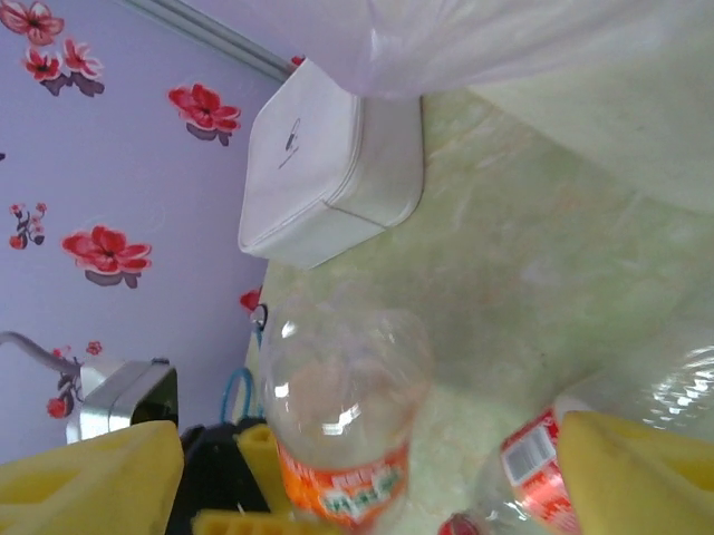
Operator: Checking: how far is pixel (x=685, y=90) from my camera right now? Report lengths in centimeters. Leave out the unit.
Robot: 11.8
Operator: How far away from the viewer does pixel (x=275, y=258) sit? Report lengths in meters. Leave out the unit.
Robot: 0.557
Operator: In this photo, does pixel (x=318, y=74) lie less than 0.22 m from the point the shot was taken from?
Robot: no
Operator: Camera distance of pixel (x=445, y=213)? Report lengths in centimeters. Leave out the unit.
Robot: 41.1
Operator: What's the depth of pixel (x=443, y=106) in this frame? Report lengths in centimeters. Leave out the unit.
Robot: 45.0
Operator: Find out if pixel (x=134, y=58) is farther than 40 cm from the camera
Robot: yes
